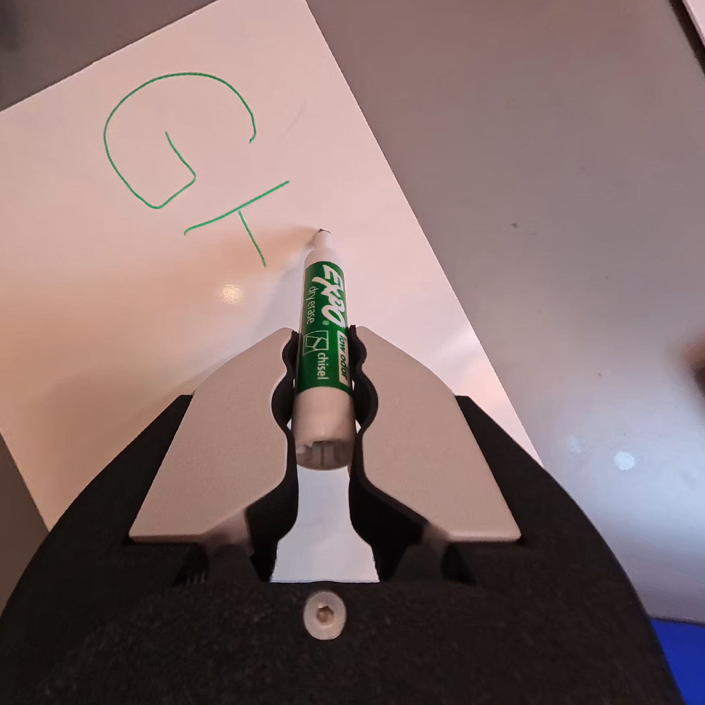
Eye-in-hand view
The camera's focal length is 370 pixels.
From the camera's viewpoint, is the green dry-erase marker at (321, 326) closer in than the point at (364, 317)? Yes.
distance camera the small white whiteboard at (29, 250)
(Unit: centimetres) 17.2 centimetres.
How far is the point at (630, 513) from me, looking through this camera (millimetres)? 191 millimetres.
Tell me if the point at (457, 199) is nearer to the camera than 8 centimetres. No.
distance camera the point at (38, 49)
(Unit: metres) 0.175 metres.
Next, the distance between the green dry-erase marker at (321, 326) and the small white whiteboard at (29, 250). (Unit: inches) 6.6 inches.
